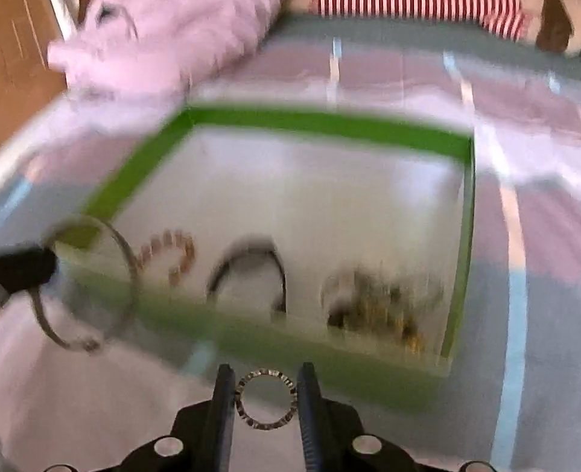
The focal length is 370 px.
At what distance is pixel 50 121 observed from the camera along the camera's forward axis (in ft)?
2.001

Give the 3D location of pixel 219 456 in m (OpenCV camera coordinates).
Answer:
(-0.016, 0.049, 0.072)

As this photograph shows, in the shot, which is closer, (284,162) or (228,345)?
(228,345)

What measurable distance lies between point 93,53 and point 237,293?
0.505m

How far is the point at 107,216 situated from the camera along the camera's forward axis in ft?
0.934

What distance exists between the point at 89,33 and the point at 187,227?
497mm

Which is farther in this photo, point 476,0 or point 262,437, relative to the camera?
point 476,0

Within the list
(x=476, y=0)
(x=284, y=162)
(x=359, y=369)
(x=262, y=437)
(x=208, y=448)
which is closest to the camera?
(x=208, y=448)

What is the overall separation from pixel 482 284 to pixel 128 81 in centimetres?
55.4

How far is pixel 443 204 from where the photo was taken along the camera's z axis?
30.6 cm

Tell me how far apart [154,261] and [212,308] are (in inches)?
5.40

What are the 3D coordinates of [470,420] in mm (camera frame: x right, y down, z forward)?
(110, 106, 183)

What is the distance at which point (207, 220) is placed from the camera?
1.075ft

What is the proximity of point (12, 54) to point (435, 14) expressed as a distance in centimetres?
91.7

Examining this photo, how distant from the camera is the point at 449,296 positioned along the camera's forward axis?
20.5 cm

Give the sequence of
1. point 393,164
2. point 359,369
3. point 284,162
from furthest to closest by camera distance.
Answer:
point 284,162
point 393,164
point 359,369

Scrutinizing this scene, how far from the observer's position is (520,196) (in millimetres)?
304

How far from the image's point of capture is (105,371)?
23.4cm

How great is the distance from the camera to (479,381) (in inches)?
7.84

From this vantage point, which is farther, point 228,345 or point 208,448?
point 228,345

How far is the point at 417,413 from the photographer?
19.0 centimetres

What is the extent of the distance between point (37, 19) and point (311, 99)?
592 millimetres

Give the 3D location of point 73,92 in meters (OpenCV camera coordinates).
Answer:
(-0.452, -0.322, 0.655)
